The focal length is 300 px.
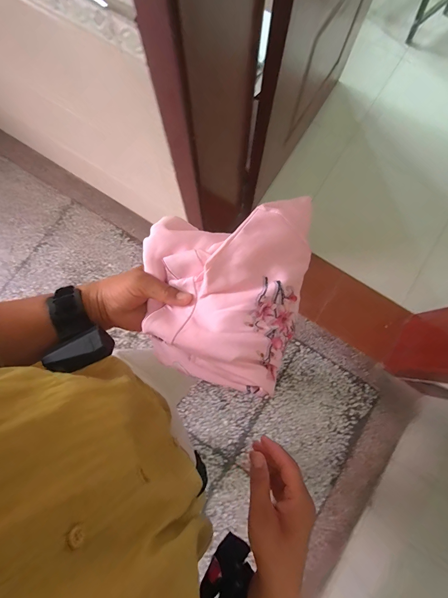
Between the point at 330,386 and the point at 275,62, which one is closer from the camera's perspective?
the point at 275,62

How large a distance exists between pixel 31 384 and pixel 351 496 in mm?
1347

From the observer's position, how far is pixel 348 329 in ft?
4.25

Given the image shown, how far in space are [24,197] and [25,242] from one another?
227 mm

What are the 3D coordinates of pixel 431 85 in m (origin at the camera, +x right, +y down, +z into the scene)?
(1.073, -1.104, 1.559)

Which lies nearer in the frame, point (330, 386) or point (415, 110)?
point (330, 386)

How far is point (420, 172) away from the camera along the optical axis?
4.992ft

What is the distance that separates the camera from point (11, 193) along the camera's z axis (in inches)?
54.55

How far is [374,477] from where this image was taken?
3.866 feet

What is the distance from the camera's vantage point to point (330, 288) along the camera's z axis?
1296 mm

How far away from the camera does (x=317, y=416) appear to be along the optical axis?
1224 millimetres

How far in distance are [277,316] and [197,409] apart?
102.9 cm

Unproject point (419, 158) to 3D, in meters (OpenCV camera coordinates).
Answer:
(0.990, -0.714, 1.532)

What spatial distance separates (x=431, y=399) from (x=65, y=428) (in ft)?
4.41

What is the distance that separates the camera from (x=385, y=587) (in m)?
0.94

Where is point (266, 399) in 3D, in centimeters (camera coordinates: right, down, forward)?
(17.6, 41.5, 124.2)

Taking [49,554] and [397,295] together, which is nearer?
[49,554]

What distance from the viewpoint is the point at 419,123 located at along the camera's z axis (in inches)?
61.35

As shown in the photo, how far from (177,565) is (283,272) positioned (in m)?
0.26

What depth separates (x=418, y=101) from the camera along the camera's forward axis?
156.2cm

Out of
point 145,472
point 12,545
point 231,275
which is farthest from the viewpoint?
point 231,275

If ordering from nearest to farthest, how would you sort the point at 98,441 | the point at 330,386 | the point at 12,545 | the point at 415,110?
the point at 12,545 < the point at 98,441 < the point at 330,386 < the point at 415,110

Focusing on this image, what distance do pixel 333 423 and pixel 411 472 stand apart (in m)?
0.30
